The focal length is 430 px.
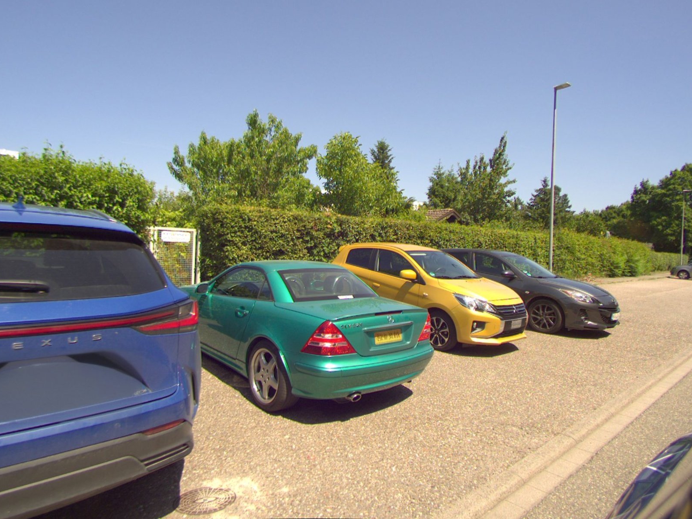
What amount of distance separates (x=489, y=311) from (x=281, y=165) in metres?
6.41

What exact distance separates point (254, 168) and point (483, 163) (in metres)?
15.4

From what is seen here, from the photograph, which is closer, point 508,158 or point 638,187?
point 508,158

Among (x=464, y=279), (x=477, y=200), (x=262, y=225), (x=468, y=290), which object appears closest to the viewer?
(x=468, y=290)

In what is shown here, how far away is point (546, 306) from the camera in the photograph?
27.6 feet

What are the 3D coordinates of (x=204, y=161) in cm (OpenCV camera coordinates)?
(-377, -251, 1113)

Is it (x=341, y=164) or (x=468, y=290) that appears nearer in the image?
(x=468, y=290)

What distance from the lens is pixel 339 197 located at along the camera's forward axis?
1357 cm

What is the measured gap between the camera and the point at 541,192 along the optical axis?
65235 millimetres

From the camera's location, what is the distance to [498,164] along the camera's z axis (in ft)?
72.1

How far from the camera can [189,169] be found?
13.1m

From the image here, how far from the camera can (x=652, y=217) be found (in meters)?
67.3

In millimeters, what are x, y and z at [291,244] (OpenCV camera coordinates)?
(-1342, -360, 10424)

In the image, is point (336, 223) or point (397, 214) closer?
point (336, 223)

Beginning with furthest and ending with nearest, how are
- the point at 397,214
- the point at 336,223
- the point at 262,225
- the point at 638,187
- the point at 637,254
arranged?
the point at 638,187, the point at 637,254, the point at 397,214, the point at 336,223, the point at 262,225

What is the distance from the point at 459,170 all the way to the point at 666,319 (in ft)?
43.7

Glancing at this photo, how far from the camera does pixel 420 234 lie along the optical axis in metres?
14.1

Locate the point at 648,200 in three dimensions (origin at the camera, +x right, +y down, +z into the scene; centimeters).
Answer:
(4519, -853, 6795)

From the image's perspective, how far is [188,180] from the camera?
12.4 metres

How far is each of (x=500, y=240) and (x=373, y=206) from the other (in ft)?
19.5

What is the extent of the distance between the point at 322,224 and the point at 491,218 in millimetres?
13272

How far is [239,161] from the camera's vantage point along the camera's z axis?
1212cm

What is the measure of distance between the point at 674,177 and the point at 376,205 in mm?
66720
